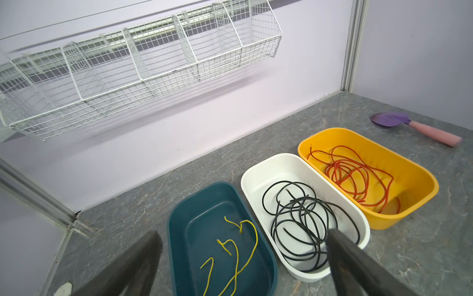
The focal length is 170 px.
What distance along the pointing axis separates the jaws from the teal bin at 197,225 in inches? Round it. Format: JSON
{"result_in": 9}

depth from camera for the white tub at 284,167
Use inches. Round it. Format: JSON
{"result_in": 18}

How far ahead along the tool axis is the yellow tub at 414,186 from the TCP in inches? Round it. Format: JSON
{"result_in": 8}

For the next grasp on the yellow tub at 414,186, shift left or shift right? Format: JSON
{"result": "right"}

